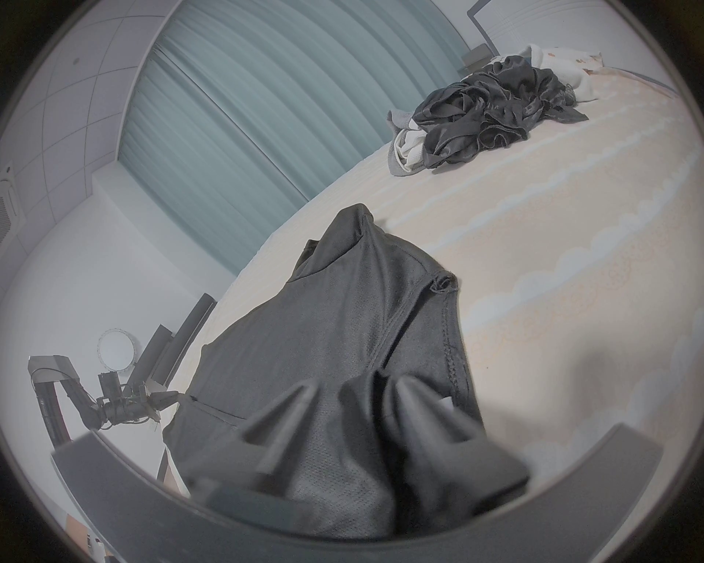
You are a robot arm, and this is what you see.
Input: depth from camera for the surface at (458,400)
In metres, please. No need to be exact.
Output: Around 0.07 metres.
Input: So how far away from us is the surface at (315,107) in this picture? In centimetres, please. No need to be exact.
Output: Around 108 centimetres.
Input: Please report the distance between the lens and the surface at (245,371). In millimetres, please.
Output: Around 218 millimetres.
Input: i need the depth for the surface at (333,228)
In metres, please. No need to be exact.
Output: Around 0.24 metres.
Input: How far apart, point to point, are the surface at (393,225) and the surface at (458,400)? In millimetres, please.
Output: Around 193 millimetres.
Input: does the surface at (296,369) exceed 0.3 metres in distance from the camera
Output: No.
